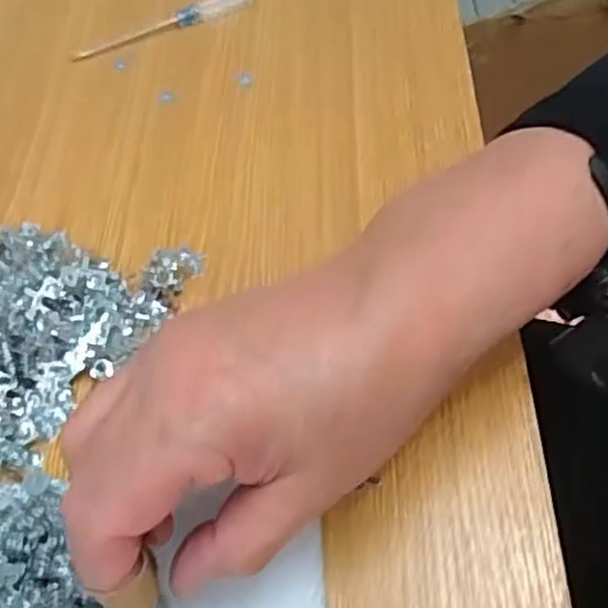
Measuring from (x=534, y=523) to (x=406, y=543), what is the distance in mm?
47

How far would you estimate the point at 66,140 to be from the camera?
423 millimetres

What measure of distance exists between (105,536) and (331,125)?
0.910ft

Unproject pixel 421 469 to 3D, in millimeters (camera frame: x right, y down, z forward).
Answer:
(45, 64, 289)

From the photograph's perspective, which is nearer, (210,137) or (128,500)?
(128,500)

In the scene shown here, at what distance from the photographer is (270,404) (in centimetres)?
20.6

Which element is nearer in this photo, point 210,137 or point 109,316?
point 109,316

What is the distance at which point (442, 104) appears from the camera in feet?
1.366

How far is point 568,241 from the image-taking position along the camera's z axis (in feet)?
0.801

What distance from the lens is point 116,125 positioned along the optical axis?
1.399 ft

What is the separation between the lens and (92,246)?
37.3cm

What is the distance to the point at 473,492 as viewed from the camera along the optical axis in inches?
11.15

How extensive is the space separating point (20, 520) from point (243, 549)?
90 mm

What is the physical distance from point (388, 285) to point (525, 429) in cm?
10.7

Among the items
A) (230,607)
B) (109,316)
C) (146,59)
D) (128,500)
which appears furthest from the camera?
(146,59)

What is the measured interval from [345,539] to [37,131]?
29.3 centimetres

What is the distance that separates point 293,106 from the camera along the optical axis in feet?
1.382

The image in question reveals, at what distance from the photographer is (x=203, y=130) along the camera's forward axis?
0.421 meters

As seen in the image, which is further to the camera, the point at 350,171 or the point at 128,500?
the point at 350,171

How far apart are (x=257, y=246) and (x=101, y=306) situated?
0.084 m

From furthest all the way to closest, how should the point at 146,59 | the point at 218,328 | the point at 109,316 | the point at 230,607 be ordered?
1. the point at 146,59
2. the point at 109,316
3. the point at 230,607
4. the point at 218,328

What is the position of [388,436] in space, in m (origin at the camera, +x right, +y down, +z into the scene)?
(0.025, 0.040, 0.225)

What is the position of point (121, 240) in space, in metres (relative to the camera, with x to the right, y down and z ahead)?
(-0.092, -0.032, 0.373)
